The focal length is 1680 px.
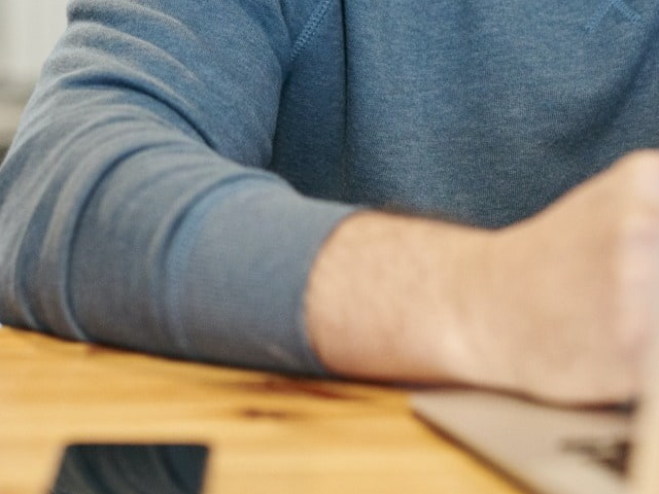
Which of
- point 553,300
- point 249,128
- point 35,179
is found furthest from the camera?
point 249,128

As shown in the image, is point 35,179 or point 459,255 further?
point 35,179

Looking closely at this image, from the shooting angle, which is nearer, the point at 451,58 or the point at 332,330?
the point at 332,330

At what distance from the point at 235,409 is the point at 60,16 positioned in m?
4.85

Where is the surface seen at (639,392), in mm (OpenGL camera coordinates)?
(107, -50, -585)

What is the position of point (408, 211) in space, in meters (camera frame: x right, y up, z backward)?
(0.03, 0.01, -0.70)

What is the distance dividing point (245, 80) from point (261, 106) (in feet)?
0.11

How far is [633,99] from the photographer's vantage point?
108 centimetres

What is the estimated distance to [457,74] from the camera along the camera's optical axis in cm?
105

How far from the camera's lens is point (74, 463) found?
1.86 feet

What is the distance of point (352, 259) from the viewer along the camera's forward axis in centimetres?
67

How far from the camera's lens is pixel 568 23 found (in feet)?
3.42

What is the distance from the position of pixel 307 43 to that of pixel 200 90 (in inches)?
6.7

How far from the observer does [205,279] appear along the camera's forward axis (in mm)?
686

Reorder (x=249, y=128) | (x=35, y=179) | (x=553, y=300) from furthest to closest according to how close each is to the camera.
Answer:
(x=249, y=128) → (x=35, y=179) → (x=553, y=300)

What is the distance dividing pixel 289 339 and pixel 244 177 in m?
0.08

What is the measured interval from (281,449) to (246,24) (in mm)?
406

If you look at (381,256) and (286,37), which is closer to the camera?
(381,256)

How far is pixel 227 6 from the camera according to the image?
93 cm

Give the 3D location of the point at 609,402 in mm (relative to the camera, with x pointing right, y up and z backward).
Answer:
(100, -56, -606)

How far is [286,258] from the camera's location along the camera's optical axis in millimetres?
677

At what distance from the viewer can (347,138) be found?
107 centimetres

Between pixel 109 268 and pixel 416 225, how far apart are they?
138mm
